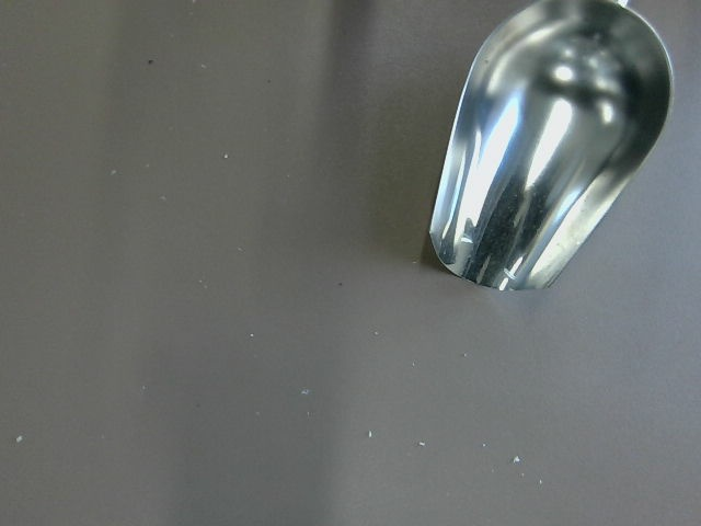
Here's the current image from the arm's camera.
Please report the distance between the lens and the surface at 329,310. Report lengths in inches. 11.3
How far apart, point to point, are the surface at 160,163 and the surface at 446,379 (inches)? 8.1
Check whether the distance from the camera to the surface at 605,368 is below 30 inches. Yep.
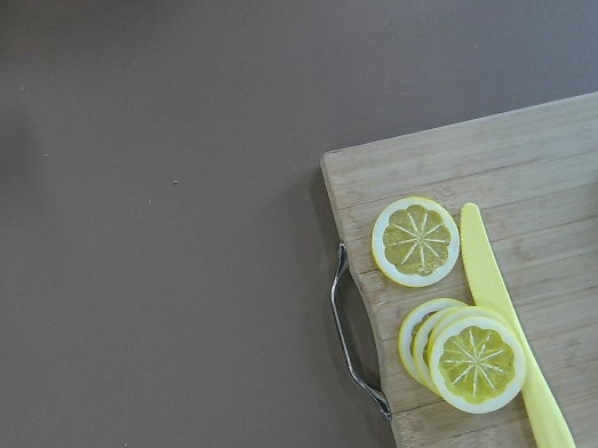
Please report the distance between the lens and the surface at 54,174. Report lengths in inches. 14.0
How far apart, point to point, are the surface at 577,66 and the surface at 124,254 (inches)? 13.9
Check whether the distance from the camera to the surface at 6,104 is below 8 inches. Nope.
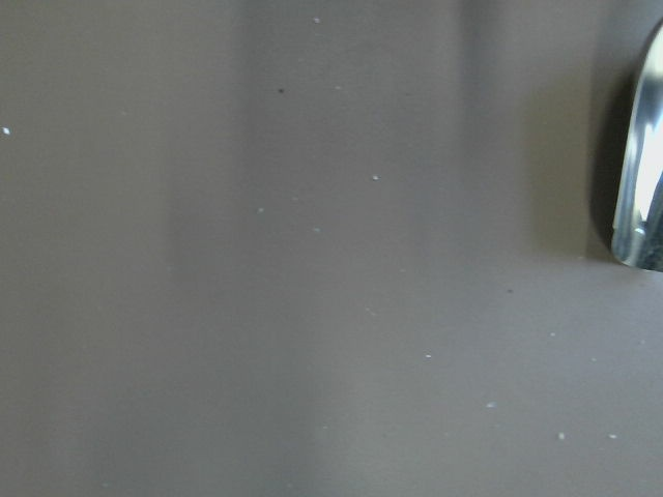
Please report the distance between the lens and the surface at 485,29. Report lengths in inches. 10.6
How far apart, point to point, are the surface at 112,325 and the surface at 435,383 (inches)? 7.1
Check whether the distance from the camera to the surface at 185,54 is below 4.6 inches. Nope.
